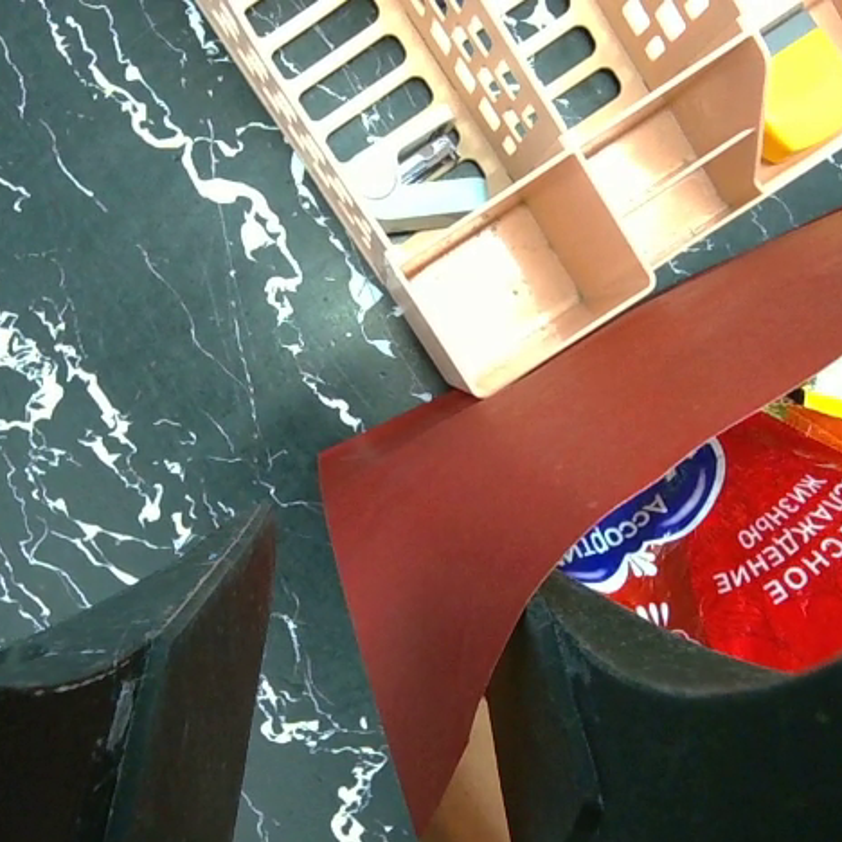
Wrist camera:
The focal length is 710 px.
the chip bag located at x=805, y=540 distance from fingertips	6.8 in
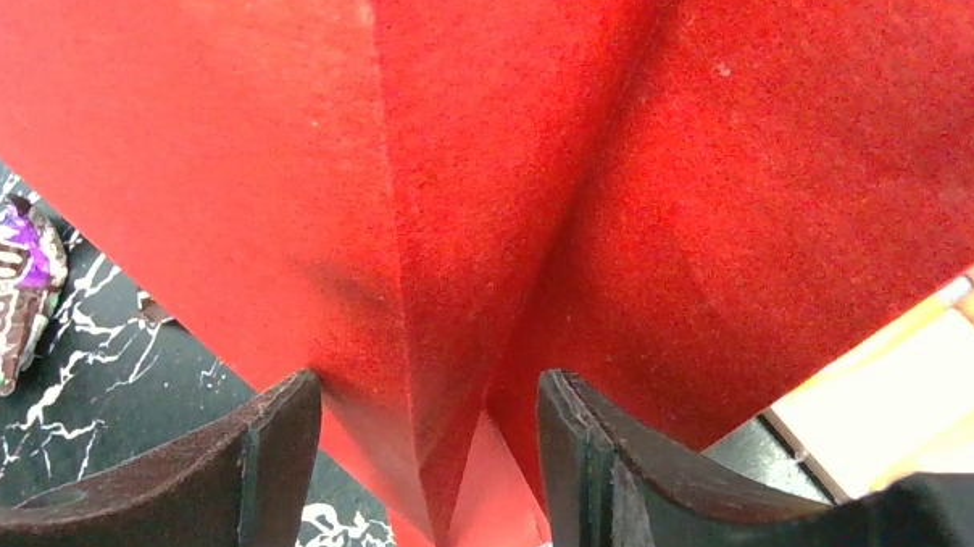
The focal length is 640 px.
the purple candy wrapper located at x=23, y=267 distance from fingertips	13.2 in
